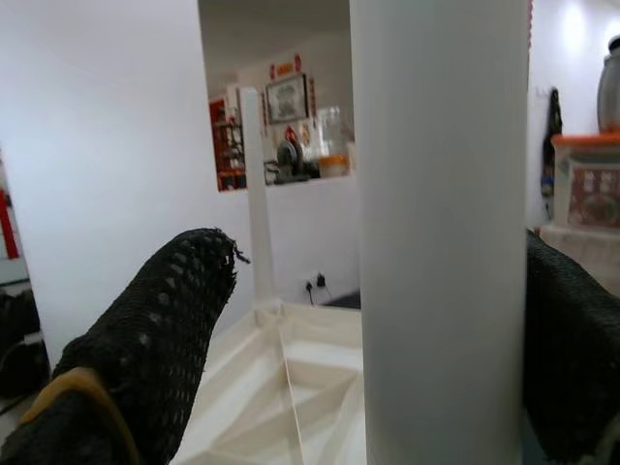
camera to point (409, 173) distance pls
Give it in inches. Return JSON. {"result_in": 2.5}
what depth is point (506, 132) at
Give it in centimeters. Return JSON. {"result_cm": 6.1}
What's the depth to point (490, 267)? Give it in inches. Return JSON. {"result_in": 2.5}
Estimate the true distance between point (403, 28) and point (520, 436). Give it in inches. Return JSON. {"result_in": 3.0}
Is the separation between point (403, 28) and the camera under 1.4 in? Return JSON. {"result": false}
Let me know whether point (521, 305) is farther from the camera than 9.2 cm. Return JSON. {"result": false}
